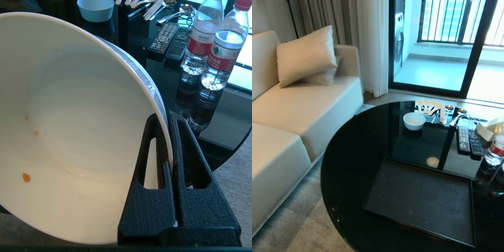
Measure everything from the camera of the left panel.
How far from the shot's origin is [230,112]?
0.499 m

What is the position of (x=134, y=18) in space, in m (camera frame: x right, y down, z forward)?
(0.033, -0.378, 0.789)

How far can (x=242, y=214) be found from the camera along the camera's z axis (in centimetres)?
77.4

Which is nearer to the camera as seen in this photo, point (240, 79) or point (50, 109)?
point (50, 109)

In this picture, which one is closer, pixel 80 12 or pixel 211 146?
pixel 211 146

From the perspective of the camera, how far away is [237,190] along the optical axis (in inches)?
32.93

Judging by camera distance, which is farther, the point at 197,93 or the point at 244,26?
the point at 197,93

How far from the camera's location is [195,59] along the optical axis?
548 mm

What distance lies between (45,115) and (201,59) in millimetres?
476

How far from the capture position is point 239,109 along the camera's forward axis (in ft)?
1.661

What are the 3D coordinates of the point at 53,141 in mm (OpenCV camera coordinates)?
(-53, 12, 172)

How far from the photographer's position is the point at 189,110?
504 mm

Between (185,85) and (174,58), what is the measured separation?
97 mm

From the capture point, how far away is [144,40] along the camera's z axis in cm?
69.3

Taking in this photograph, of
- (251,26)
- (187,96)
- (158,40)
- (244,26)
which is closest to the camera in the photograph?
(244,26)

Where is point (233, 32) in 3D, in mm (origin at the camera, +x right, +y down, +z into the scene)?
(220, -193, 440)

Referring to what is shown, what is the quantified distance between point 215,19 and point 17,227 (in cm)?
83.3

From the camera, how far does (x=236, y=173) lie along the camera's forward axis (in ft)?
2.925

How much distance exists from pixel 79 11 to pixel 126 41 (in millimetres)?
248

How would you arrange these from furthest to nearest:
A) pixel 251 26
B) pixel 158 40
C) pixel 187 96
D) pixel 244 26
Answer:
pixel 251 26 → pixel 158 40 → pixel 187 96 → pixel 244 26

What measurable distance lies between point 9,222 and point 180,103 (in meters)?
0.676

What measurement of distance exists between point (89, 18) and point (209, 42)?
435 mm

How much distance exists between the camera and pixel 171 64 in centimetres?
61.5
